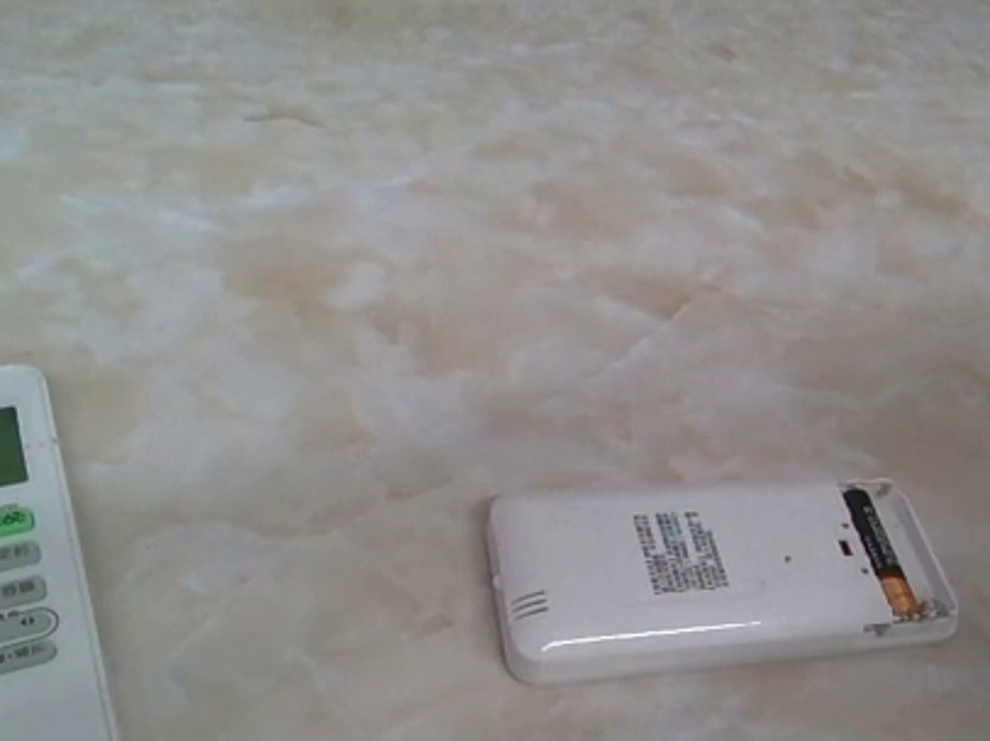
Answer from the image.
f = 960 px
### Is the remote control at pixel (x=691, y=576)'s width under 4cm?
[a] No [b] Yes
[a]

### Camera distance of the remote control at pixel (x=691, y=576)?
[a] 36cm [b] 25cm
[b]

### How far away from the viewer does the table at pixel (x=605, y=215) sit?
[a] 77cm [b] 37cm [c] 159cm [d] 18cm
[b]

